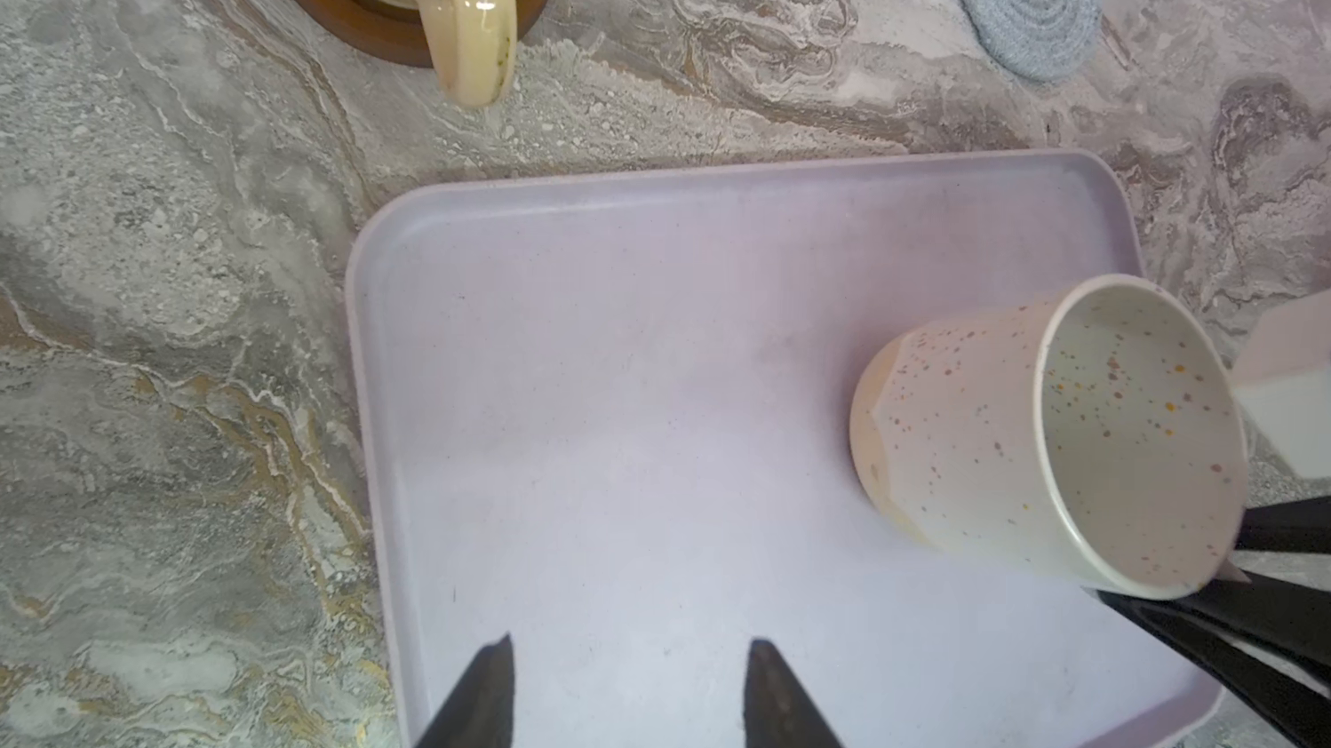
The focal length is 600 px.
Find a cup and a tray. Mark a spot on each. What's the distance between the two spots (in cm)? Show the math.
Cup: at (1077, 401), depth ≈ 23.3 cm
Tray: at (615, 338), depth ≈ 23.1 cm
Difference across the image ≈ 18.2 cm
Depth difference = 23.3 - 23.1 = 0.2 cm
Total distance = √(difference across the image² + depth difference²) = √(18.2² + 0.2²) = 18.2 cm
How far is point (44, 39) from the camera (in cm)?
18.8
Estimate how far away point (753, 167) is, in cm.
24.8
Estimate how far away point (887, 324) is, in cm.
27.2
